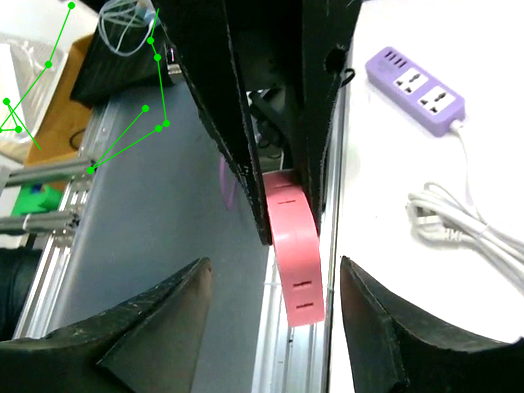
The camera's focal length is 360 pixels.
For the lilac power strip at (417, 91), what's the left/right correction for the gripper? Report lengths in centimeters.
That's 17.7 cm right.

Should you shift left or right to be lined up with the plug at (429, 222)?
right

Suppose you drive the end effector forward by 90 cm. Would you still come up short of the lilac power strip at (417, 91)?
No.

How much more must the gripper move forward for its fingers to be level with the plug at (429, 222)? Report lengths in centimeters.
It's 18.1 cm.

